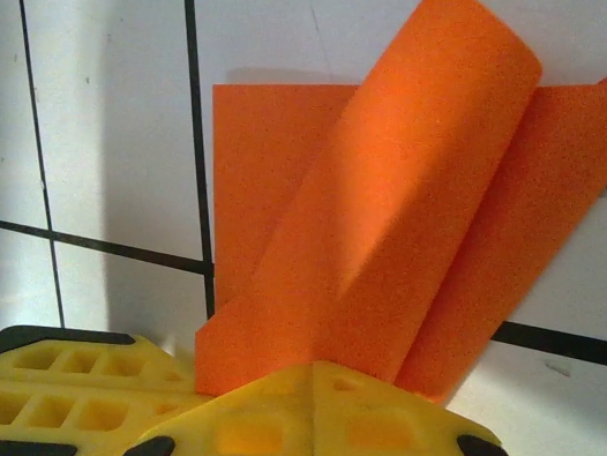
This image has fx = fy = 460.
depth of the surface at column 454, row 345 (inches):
3.2
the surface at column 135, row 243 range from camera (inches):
5.8
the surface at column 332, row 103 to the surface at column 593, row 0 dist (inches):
1.8
